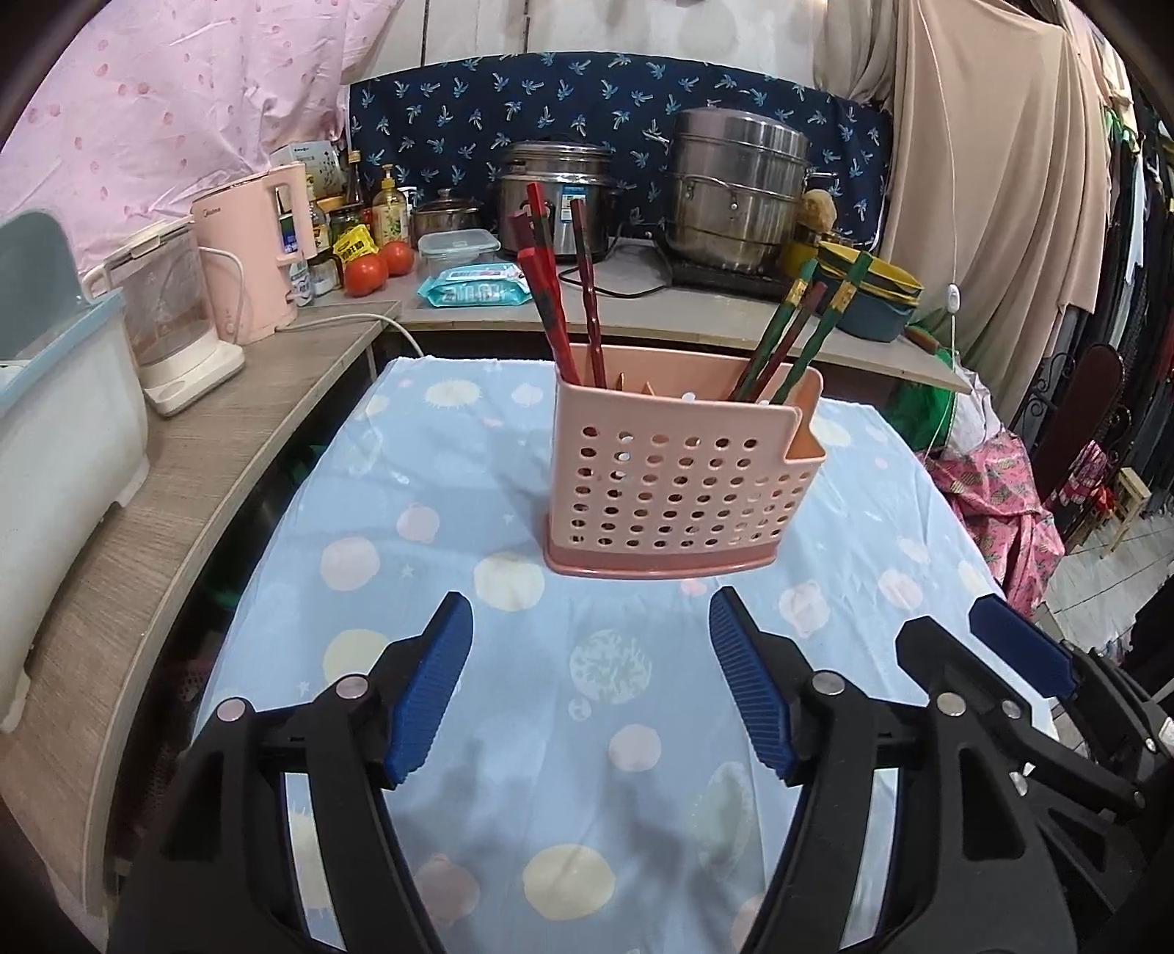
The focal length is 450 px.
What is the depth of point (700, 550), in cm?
31.0
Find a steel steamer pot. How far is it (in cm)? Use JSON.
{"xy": [735, 166], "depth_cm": 63.5}
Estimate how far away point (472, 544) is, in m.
0.324
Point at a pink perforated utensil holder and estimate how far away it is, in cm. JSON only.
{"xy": [666, 485], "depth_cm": 26.7}
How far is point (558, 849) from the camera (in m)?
0.176
